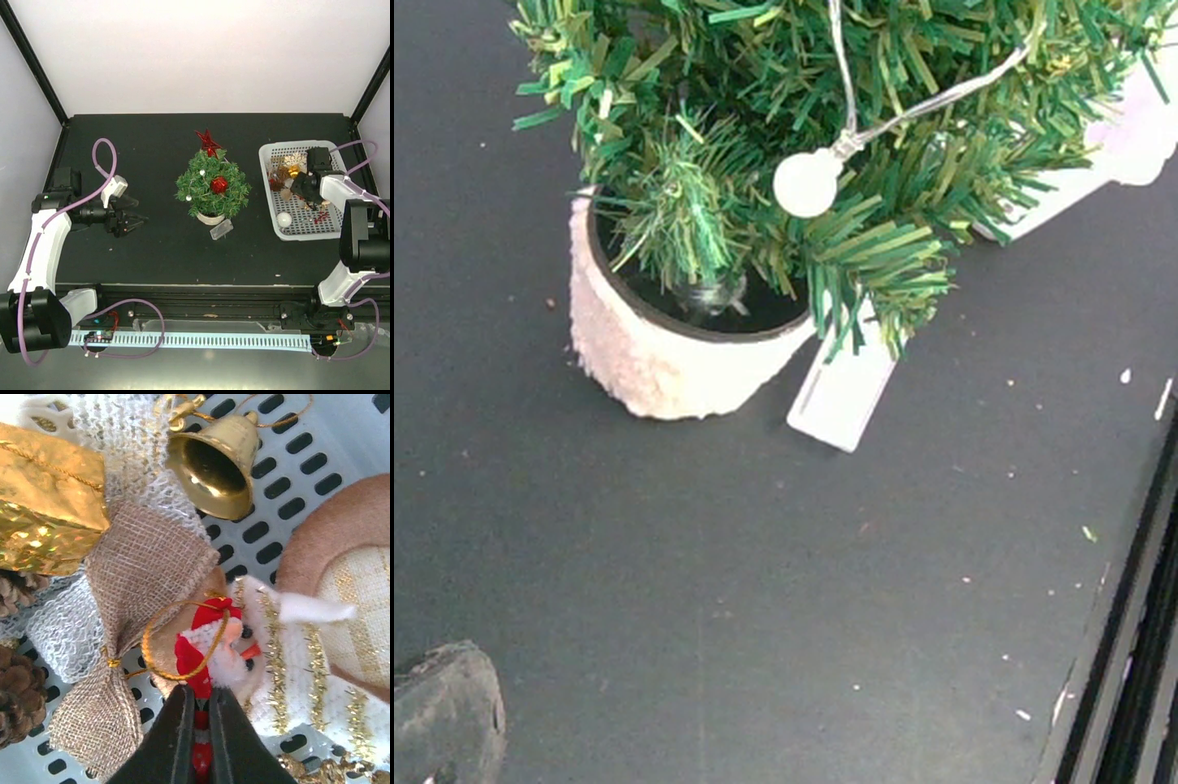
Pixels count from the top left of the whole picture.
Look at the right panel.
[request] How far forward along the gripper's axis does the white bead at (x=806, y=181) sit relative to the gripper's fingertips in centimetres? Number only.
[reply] 13.1
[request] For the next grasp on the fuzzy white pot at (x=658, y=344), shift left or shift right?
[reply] left
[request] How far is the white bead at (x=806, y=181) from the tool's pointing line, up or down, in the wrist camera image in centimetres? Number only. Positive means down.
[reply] -3.6
